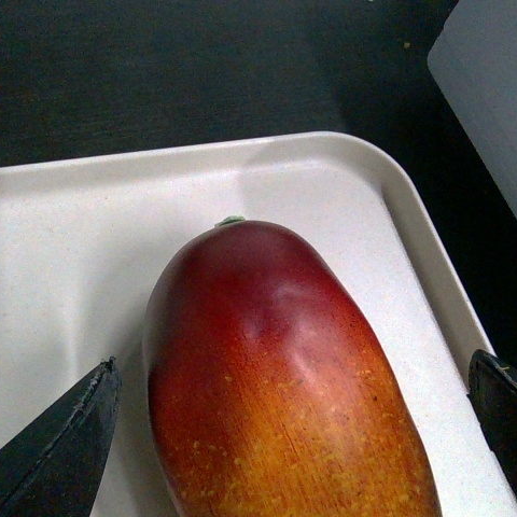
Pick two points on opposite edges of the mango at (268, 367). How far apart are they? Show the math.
Real span ≈ 5.6 cm
Opposite edges: (145, 367), (390, 367)
Span in the image = 390 - 145 = 245 px
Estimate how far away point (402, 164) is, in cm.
19.2
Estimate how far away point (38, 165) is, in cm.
15.8
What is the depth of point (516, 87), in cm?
15.4
